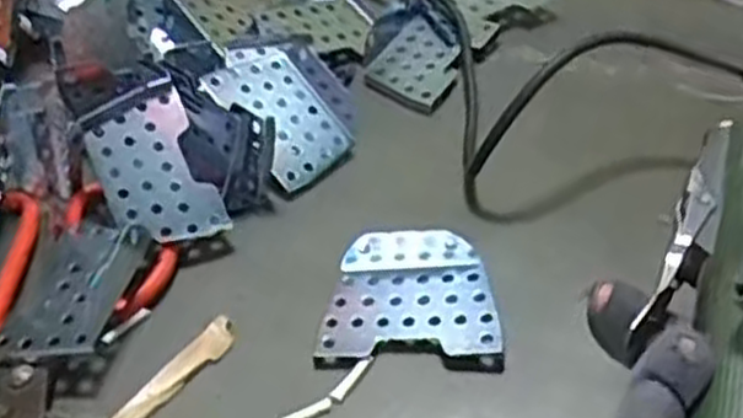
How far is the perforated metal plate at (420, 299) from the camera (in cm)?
36.9
